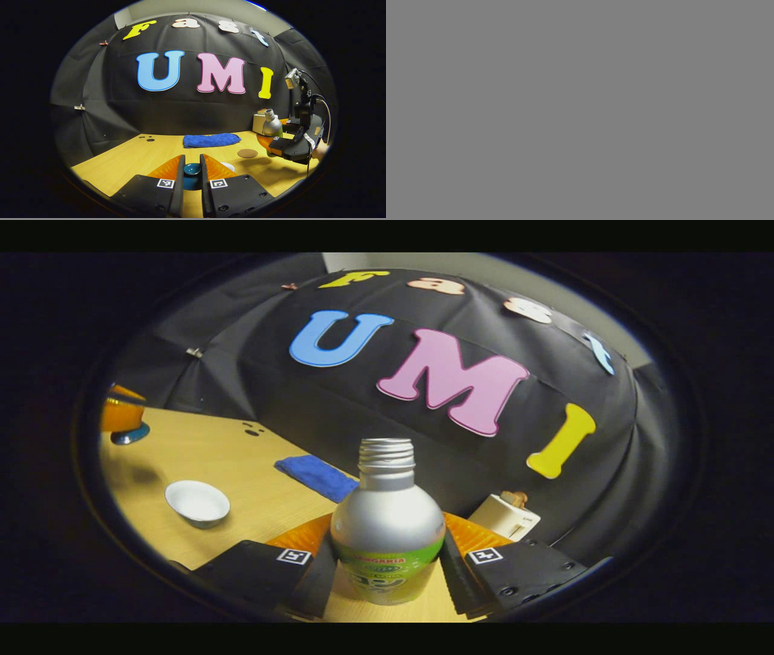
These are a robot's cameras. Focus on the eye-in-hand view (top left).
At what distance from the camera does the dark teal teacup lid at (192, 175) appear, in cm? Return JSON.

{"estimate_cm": 9.5}

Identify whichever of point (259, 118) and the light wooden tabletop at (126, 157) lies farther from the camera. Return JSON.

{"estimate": "point (259, 118)"}

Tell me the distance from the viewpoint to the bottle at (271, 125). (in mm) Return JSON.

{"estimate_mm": 206}

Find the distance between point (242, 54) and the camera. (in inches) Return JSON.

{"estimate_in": 23.5}

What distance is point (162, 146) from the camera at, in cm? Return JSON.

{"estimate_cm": 45.9}

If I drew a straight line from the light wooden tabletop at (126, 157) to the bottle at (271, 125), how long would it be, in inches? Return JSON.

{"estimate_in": 20.7}

